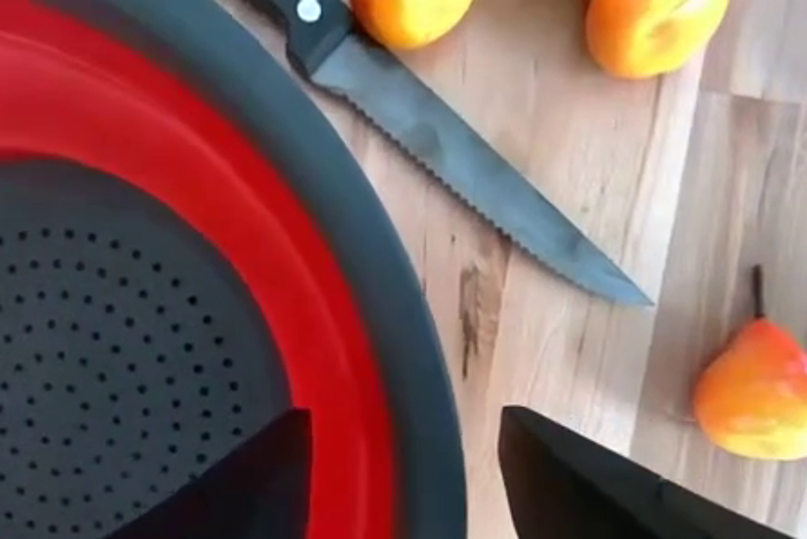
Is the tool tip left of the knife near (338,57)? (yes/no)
no
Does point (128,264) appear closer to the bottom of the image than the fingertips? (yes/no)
no
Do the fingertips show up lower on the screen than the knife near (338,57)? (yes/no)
yes
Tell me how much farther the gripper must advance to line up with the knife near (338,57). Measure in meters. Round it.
0.07 meters
